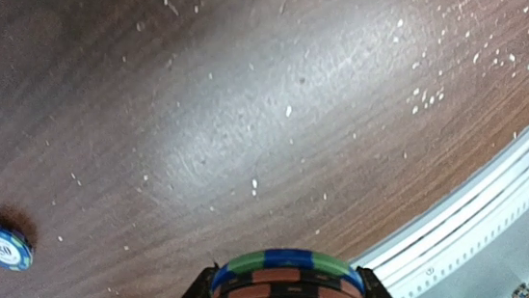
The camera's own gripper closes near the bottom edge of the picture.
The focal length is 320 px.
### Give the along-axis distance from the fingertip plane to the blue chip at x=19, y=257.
39 mm forward.

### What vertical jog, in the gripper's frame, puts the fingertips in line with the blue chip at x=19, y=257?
About 66 mm down.

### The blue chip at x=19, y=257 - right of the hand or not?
No.

